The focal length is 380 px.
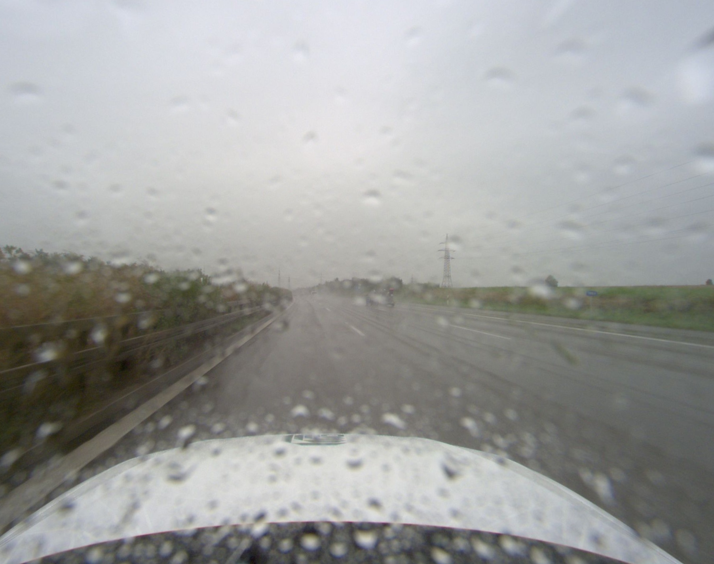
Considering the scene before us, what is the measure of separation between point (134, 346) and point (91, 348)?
1.19 meters

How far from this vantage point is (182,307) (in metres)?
8.67

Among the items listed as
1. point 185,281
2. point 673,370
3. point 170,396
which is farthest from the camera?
point 185,281

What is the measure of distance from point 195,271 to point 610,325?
67.0 feet

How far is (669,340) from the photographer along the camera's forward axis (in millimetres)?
12193

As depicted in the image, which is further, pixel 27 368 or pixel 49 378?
pixel 49 378

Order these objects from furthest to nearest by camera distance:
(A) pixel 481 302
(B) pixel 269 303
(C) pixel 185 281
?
(A) pixel 481 302, (B) pixel 269 303, (C) pixel 185 281

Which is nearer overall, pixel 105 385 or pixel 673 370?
pixel 105 385

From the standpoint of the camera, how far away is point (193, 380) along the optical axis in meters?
6.45

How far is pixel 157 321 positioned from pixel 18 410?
392 cm

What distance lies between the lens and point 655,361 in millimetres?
8579

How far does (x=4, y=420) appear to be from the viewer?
3.68m

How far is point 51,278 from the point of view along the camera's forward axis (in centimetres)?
483

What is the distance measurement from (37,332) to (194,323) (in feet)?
17.3

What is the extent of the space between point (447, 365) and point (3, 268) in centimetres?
765

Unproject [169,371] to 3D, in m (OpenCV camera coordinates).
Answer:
(-3.45, 1.61, 6.58)

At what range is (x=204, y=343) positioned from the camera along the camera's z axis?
10.0 m

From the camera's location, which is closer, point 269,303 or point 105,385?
point 105,385

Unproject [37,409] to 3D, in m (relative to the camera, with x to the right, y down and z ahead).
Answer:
(-4.06, 1.60, 4.33)

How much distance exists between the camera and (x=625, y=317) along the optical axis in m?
19.2

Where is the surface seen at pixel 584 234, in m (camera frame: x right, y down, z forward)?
(11.52, -2.40, 21.70)

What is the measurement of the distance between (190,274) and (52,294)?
487 centimetres

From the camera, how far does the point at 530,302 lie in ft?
103
